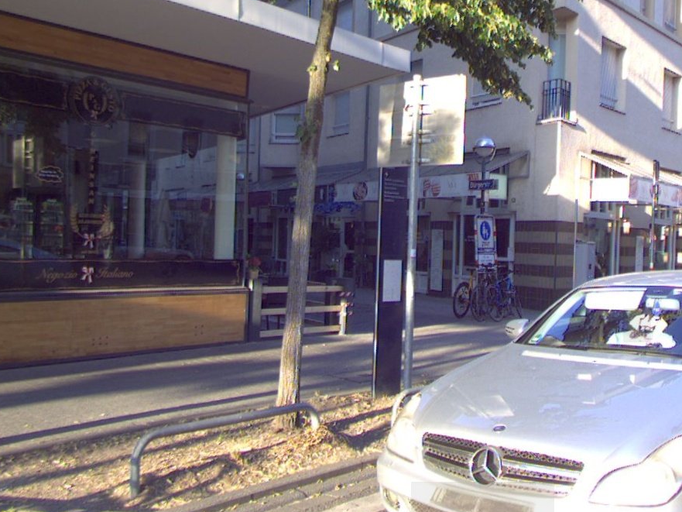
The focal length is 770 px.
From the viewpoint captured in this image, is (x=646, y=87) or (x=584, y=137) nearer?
(x=584, y=137)

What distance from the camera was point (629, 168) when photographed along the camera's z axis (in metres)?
16.8

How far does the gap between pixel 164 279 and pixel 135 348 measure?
2.95ft

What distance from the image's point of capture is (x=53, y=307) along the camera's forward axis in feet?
28.5

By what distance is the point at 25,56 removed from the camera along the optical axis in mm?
8335

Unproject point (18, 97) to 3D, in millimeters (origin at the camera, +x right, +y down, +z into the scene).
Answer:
(-3418, -1616, 8319)

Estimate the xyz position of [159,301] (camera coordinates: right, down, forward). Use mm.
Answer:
(-2241, 539, 9642)

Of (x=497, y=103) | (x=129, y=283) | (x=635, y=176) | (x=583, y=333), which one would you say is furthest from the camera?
(x=497, y=103)

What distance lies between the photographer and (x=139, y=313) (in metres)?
9.45

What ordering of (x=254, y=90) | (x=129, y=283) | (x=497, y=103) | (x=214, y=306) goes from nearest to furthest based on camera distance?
(x=129, y=283) < (x=214, y=306) < (x=254, y=90) < (x=497, y=103)

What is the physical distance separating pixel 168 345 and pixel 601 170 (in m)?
13.2

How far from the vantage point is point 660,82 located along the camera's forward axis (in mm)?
20853

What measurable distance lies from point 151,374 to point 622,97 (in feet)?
50.8

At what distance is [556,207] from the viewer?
1718cm

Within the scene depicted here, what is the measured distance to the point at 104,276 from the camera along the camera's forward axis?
9.21 metres

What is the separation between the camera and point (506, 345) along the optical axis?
4.75 meters

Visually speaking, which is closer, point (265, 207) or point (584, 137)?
point (584, 137)

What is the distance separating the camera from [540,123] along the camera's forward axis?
1759 centimetres

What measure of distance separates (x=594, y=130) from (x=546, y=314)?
1419cm

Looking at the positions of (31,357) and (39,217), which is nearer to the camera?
(31,357)

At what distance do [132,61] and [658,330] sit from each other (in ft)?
22.2

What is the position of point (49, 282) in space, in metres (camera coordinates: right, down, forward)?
(-3.20, 0.28, 8.59)

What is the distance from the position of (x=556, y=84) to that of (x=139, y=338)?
11945 millimetres
